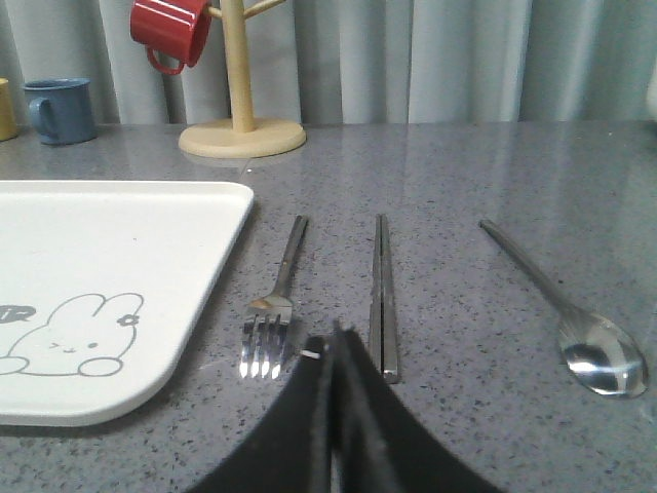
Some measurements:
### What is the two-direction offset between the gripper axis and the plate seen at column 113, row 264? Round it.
To line the gripper up with the plate seen at column 113, row 264 in its own frame, it should move 14 centimetres to the left and 6 centimetres down.

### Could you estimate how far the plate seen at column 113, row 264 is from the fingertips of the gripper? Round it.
Around 26 centimetres, I'd say.

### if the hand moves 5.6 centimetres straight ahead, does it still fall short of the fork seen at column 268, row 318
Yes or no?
Yes

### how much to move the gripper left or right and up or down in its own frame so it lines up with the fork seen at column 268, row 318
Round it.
To line the gripper up with the fork seen at column 268, row 318 in its own frame, it should move 3 centimetres to the left and 6 centimetres down.

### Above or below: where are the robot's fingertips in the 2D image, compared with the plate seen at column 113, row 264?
The robot's fingertips appear below the plate seen at column 113, row 264 in the 2D image.

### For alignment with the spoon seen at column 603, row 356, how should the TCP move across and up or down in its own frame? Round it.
Go 12 centimetres to the right and 6 centimetres down.

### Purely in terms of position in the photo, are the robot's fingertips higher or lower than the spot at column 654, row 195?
In the photo, the robot's fingertips appear lower than the spot at column 654, row 195.

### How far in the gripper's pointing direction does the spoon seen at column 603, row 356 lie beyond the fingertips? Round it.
10 centimetres or so.

